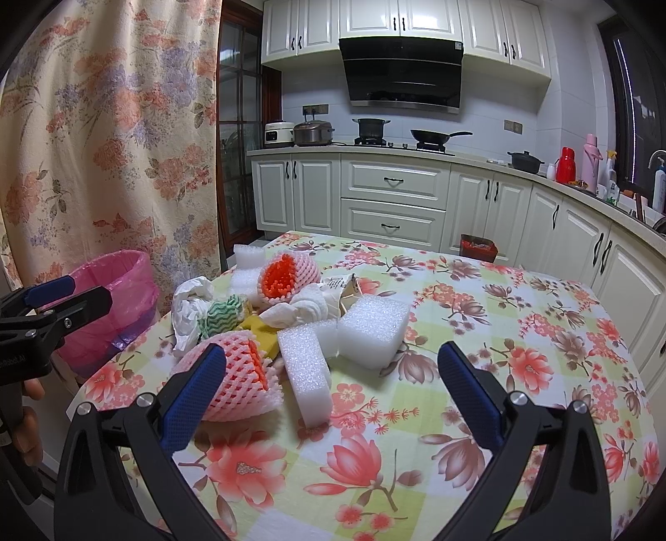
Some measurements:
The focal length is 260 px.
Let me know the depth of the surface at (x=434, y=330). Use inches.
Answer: Roughly 12.5 inches from the viewpoint.
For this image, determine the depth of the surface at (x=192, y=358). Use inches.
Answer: Maybe 8.0 inches.
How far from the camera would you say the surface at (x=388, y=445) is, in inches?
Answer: Estimated at 7.4 inches.
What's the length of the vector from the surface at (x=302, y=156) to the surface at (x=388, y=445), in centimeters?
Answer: I get 185.9 centimeters.
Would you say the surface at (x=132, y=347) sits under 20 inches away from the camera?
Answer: yes
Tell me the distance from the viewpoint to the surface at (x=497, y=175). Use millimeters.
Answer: The camera is 1301 millimeters from the surface at (x=497, y=175).
